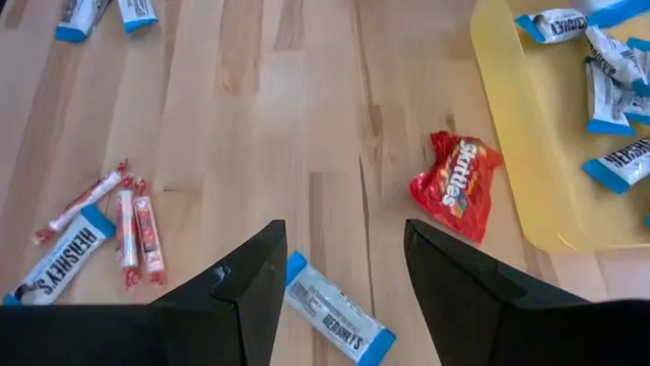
How far does the arm still need to advance before the fingertips are even with the yellow bin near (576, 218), in millimetres?
Answer:
79
What side-to-side motion aligns the claw with the yellow bin, in millimetres? Count right as positive.
Answer:
140
